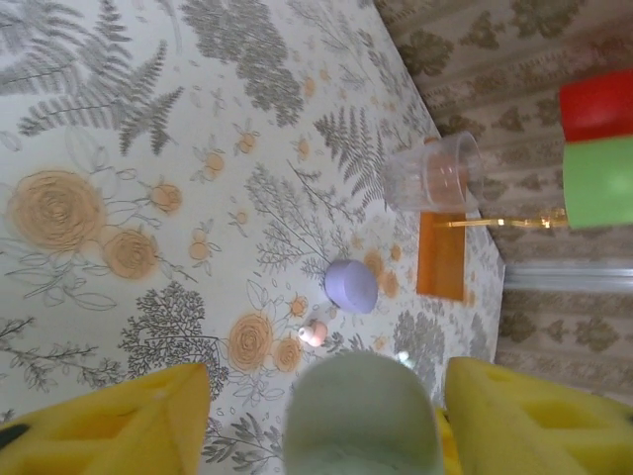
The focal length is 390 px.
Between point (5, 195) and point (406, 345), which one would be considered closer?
point (5, 195)

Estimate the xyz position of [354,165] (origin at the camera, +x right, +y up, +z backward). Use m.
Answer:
(0.035, 0.073, -0.391)

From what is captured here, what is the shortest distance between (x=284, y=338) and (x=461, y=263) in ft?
1.175

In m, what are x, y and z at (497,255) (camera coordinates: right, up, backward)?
(0.364, -0.036, -0.790)

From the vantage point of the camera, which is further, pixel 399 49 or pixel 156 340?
pixel 399 49

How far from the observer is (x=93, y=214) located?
200 mm

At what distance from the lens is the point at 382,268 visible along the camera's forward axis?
425 millimetres

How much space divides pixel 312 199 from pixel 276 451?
0.204 m

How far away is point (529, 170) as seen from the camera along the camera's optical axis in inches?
23.87

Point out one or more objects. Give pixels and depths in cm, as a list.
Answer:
- wireless bluetooth earbuds (314, 333): 31.5 cm
- charging case (361, 416): 7.9 cm

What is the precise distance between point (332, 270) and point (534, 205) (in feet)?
1.640

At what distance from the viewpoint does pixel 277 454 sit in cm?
29.2

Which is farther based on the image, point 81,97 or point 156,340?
point 156,340

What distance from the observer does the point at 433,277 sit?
49.5 cm

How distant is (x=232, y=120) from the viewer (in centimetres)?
27.3

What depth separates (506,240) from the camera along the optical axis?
786mm

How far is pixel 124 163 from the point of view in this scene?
8.38 inches

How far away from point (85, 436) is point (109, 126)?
0.616ft
